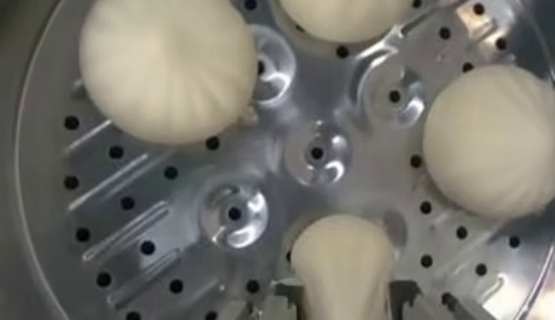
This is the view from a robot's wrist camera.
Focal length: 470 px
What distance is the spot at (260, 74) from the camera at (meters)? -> approximately 0.239 m
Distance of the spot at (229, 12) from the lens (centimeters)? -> approximately 21.7 cm
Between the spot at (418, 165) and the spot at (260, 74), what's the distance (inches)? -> approximately 3.7 in
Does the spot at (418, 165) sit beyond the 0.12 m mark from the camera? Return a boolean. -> true
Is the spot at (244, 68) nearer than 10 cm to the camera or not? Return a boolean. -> false
